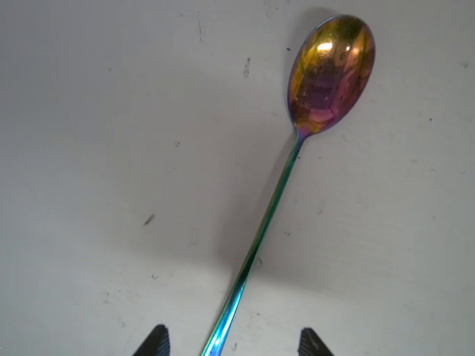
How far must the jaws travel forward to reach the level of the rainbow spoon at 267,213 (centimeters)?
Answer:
6.0 centimeters
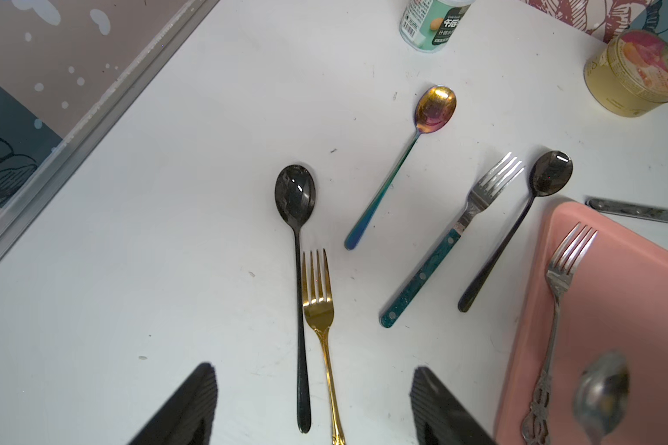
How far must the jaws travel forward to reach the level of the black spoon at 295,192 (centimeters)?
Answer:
18.8 centimeters
